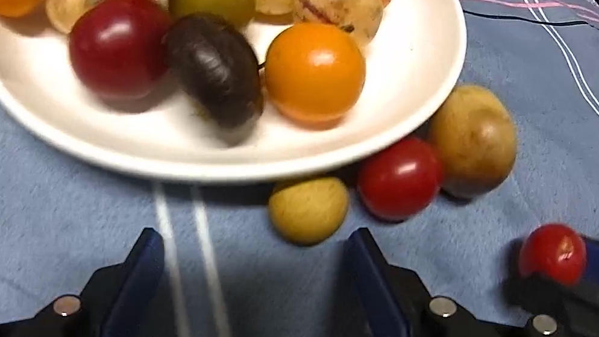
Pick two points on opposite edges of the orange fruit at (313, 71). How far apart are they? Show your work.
Physical size: about 3.8 cm
Opposite edges: (305, 125), (322, 24)
Size in the image = sqrt((322 - 305)^2 + (125 - 24)^2) = 102 px
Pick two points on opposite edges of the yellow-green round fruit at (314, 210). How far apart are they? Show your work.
Physical size: about 2.6 cm
Opposite edges: (269, 216), (348, 207)
Size in the image = sqrt((348 - 269)^2 + (216 - 207)^2) = 80 px
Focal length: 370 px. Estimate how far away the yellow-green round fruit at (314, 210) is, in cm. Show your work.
Distance from the camera = focal length * physical size / size in the image = 370 * 2.6 / 80 = 12.0 cm
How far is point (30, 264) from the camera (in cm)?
11.0
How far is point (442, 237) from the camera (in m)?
0.13
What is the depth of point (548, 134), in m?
0.17
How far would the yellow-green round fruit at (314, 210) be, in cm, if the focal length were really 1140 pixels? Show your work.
Distance from the camera = focal length * physical size / size in the image = 1140 * 2.6 / 80 = 37.0 cm
